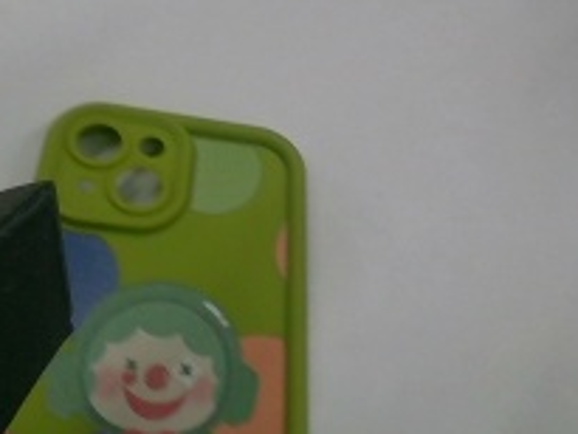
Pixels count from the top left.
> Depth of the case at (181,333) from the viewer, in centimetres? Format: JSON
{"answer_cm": 15.5}
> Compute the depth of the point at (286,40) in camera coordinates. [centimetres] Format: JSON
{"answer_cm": 22.9}
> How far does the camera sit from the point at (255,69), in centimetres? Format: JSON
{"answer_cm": 21.9}
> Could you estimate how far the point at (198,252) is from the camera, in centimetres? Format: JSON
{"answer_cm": 16.7}
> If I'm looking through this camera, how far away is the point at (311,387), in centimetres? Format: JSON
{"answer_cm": 16.8}
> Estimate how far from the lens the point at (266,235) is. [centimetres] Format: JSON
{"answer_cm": 17.5}
